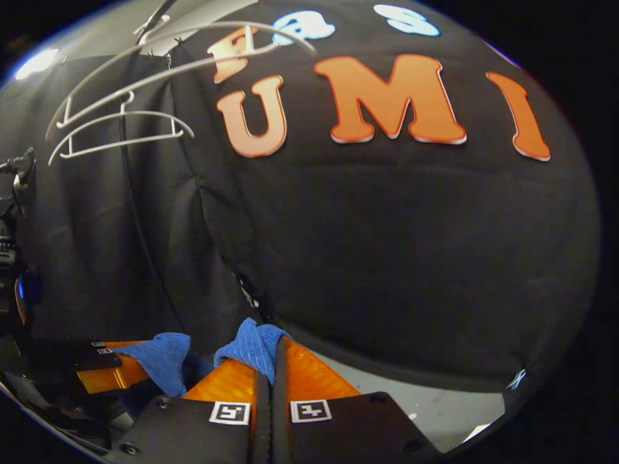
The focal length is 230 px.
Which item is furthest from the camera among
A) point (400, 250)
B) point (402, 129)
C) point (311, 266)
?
point (311, 266)

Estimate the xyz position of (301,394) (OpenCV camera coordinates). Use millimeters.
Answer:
(1, 79, 73)

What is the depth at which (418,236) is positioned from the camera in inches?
22.80

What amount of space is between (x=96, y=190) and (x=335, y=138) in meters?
0.881

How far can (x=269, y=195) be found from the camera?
80.2 cm

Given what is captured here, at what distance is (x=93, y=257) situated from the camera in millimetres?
544

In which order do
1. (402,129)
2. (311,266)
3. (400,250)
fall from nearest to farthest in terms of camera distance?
(402,129)
(400,250)
(311,266)

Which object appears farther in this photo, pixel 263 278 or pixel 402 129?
pixel 263 278

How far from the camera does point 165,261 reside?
2.655 ft

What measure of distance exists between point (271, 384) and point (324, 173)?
0.650 meters

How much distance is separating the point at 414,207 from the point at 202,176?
87.3 centimetres

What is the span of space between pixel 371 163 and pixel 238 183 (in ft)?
1.780

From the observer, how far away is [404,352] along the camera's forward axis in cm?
70.0

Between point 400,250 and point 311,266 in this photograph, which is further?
point 311,266

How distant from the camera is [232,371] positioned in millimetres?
88

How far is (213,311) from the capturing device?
35.82 inches

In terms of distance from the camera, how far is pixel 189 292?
2.796 feet

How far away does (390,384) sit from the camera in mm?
695

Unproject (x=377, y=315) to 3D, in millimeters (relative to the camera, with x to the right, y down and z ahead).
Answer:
(253, 325, 721)

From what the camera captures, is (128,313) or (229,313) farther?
(229,313)

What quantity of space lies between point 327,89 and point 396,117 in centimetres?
22.1

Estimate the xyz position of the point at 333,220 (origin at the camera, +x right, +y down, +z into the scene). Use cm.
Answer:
(7.8, -4.3, 70.4)

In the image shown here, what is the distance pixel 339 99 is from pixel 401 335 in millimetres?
894
